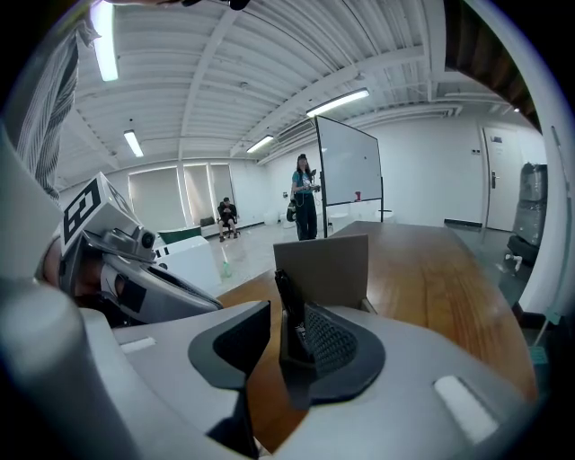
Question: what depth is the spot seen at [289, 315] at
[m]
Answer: 0.12m or so.

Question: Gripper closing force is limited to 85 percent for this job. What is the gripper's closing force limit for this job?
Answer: 85 percent

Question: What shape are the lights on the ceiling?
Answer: They are long, narrow rectangles.

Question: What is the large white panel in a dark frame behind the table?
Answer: A whiteboard

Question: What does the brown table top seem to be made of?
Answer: Wood

